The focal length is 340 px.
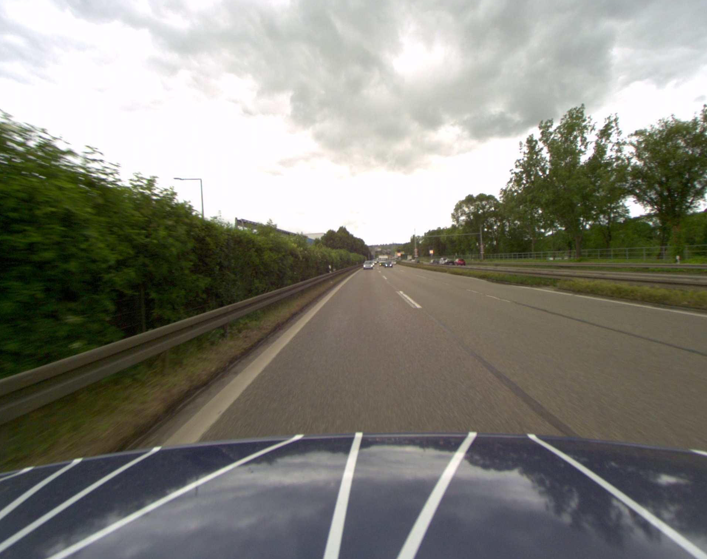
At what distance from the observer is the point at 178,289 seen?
6075mm

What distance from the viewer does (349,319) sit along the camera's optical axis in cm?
981

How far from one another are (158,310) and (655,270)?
3247 cm

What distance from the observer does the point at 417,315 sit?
10.1m

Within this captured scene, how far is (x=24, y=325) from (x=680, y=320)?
41.4ft

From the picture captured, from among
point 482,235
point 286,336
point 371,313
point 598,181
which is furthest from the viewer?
point 482,235

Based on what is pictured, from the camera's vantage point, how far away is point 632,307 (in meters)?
10.7

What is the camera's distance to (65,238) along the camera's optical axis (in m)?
3.76

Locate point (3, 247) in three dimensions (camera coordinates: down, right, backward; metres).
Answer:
(-0.30, -3.25, -3.18)

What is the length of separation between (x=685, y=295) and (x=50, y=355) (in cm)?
1473

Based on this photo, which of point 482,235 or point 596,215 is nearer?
point 596,215

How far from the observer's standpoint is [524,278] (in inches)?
773

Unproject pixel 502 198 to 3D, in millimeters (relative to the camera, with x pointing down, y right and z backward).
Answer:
(-14554, 26867, -59446)

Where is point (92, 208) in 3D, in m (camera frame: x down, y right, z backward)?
(-0.94, -3.40, -4.42)

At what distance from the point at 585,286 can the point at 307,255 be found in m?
12.8

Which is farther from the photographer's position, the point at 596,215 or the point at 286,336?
the point at 596,215

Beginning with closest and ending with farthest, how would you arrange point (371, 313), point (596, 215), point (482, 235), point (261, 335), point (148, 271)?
1. point (148, 271)
2. point (261, 335)
3. point (371, 313)
4. point (596, 215)
5. point (482, 235)

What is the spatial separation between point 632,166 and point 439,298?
2420cm

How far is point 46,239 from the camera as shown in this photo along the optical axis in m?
3.38

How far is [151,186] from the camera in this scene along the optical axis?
5.18m

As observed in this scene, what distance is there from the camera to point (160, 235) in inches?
211

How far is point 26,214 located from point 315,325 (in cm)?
665

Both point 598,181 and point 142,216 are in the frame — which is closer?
point 142,216
